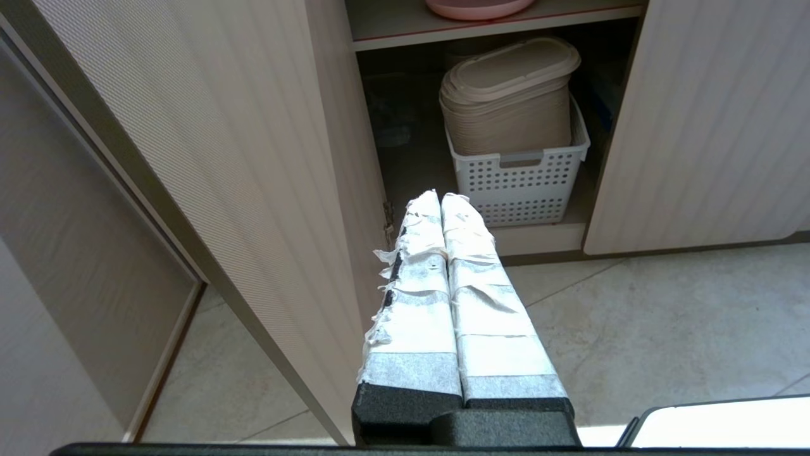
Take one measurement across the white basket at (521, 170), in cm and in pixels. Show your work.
Actual size ≈ 24.0 cm
Edge pixels: (459, 186), (585, 154)
Apparent size = √((585 - 459)² + (186 - 154)²) = 130 px
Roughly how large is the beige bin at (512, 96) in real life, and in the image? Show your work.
Actual size ≈ 22.4 cm
Edge pixels: (441, 106), (567, 89)
Apparent size = √((567 - 441)² + (106 - 89)²) = 127 px
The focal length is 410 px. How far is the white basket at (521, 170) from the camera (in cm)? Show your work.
Depth = focal length · actual size / apparent size = 410 · 24.0 / 130 = 75.7 cm
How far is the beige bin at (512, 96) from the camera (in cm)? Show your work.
Depth = focal length · actual size / apparent size = 410 · 22.4 / 127 = 72.3 cm
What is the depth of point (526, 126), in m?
0.748
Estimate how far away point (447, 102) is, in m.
0.749
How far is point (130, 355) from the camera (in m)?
0.750
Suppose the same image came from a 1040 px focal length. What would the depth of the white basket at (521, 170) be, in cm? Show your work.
Depth = focal length · actual size / apparent size = 1040 · 24.0 / 130 = 192.0 cm
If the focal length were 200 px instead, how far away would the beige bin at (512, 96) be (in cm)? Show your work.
Depth = focal length · actual size / apparent size = 200 · 22.4 / 127 = 35.3 cm
